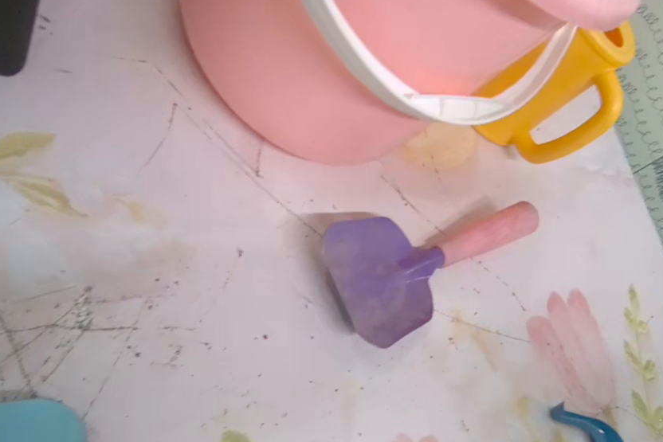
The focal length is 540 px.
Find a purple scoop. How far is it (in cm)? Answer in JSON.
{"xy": [378, 271], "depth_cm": 33.1}
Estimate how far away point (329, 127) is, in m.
0.303
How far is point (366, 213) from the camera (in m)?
0.356
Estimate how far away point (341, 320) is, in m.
0.313
